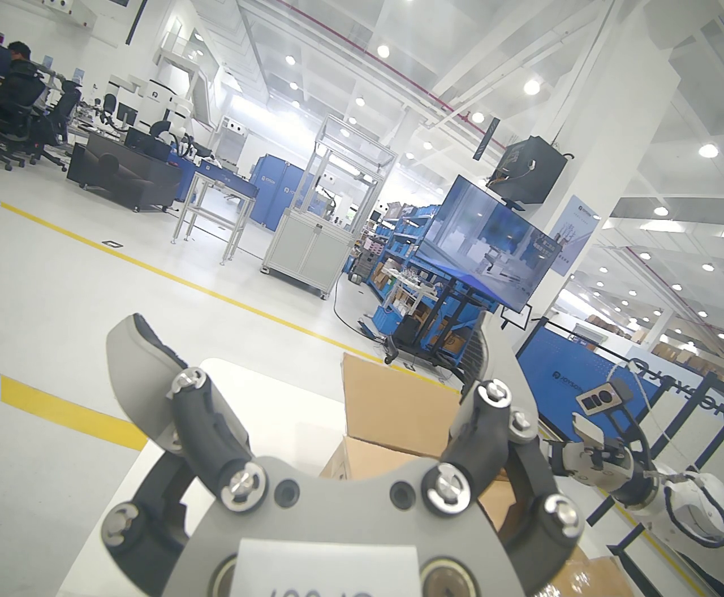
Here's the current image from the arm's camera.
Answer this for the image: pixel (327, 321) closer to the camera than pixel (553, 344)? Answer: yes
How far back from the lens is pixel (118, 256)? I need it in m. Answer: It's about 2.08 meters away.
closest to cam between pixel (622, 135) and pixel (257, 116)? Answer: That's pixel (622, 135).
